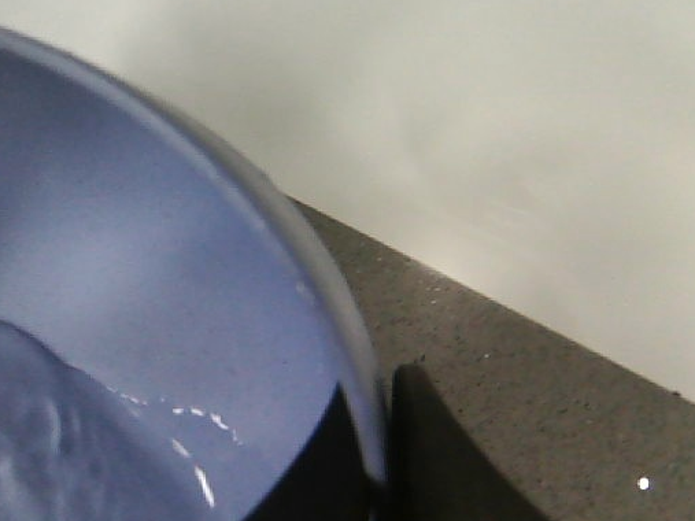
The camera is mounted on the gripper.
**Question:** Is point (318,346) farther from the camera than point (436,291), or is it the other way around?
**Answer:** Point (436,291)

**Question:** point (91,332) further than 2.8 in from cam
**Answer:** Yes

**Question:** Guess how far point (662,481) is from the lens. I need it in inches. No need to be exact.
**Answer:** Approximately 14 in

